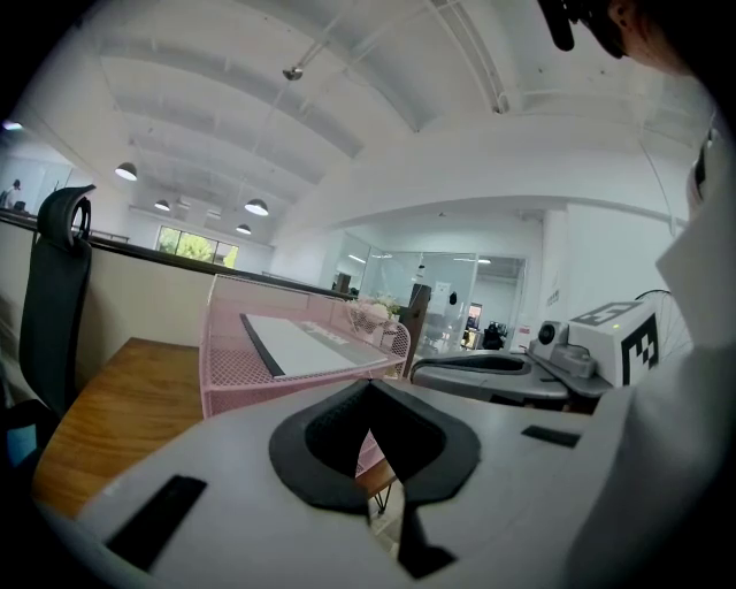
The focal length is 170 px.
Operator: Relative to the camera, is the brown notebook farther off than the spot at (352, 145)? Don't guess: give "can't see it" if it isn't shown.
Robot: can't see it
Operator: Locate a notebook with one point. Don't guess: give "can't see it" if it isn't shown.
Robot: (305, 344)
